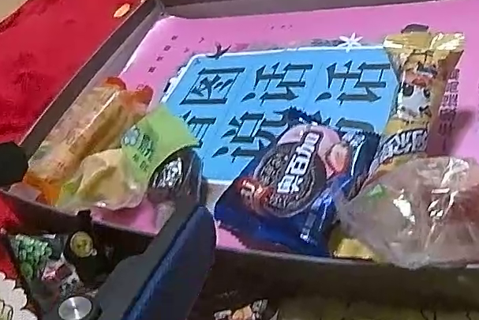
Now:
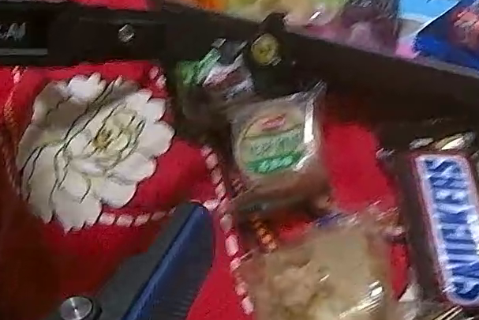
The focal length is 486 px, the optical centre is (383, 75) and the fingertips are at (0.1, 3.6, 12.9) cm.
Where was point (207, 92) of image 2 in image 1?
[46, 286]
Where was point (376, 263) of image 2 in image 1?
out of view
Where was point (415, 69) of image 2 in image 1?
[205, 248]
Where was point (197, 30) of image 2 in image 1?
[33, 224]
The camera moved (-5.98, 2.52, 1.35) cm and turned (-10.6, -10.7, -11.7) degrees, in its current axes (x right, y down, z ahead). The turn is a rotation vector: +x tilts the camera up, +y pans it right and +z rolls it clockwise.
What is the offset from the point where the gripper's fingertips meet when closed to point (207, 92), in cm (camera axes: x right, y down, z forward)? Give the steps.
In image 1: (46, 286)
Lens distortion: too large to triangulate
Estimated depth: about 19.6 cm
Right of the camera: about -7.4 cm
Down from the camera: about 0.7 cm
Offset = (right, down, depth) - fingertips = (-7.4, 0.7, 19.6) - (0.1, 3.6, 12.9) = (-7.5, -2.9, 6.7) cm
Between the fingers? no
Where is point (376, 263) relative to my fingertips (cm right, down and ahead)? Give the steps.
In image 1: out of view, so can't triangulate
Estimated depth: about 14.2 cm
Right of the camera: about -0.2 cm
Down from the camera: about 5.8 cm
Offset = (right, down, depth) - fingertips = (-0.2, 5.8, 14.2) - (0.1, 3.6, 12.9) = (-0.3, 2.2, 1.3) cm
Between the fingers? no
